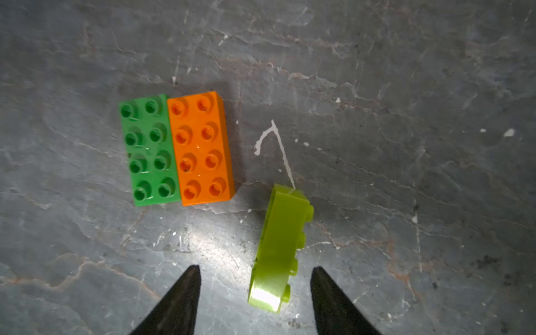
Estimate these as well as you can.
* **the lime brick near x=281, y=241 L/R of the fingertips:** Right.
* **the lime brick near x=281, y=241 forward distance from tips along the gripper's axis:** 1.4 cm.
